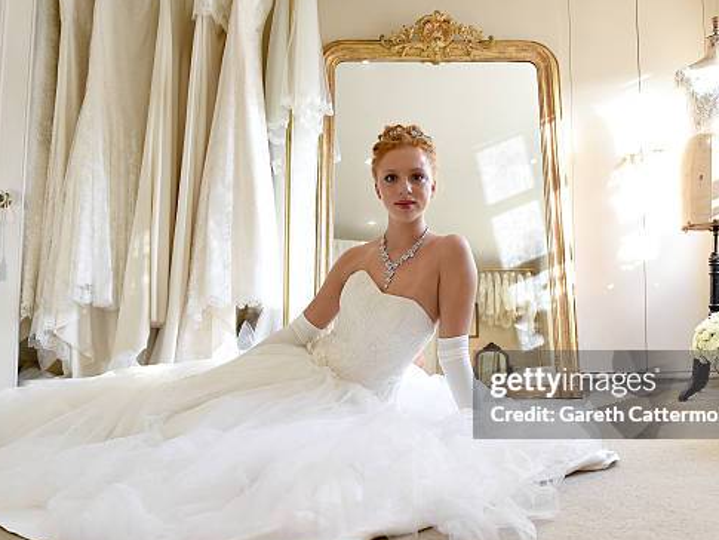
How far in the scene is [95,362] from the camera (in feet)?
10.5

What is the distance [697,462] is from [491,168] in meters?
2.07

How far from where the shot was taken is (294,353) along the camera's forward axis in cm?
189

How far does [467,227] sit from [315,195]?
81 centimetres

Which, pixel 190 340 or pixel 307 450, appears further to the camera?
pixel 190 340

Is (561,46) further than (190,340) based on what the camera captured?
Yes

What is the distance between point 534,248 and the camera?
358cm

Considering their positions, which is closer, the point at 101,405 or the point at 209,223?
the point at 101,405

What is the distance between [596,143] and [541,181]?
0.39 meters

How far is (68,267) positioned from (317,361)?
1.62 meters

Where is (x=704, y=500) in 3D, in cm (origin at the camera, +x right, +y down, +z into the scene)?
(74, 50, 142)

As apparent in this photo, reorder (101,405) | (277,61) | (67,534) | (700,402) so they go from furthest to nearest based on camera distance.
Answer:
(277,61)
(700,402)
(101,405)
(67,534)

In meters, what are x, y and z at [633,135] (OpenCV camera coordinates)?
(1.51, -0.74, 3.69)

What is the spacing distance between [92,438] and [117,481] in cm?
38

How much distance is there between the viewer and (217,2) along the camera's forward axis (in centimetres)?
330

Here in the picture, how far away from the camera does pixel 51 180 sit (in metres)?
3.19

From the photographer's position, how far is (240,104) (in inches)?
125

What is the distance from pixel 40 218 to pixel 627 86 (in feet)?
10.1

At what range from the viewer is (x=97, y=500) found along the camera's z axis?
113cm

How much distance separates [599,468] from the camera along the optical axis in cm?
169

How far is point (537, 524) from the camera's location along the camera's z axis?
4.10 feet

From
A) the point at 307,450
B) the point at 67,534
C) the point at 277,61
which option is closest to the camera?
the point at 67,534

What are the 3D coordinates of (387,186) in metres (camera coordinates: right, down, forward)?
(0.07, -0.22, 1.80)
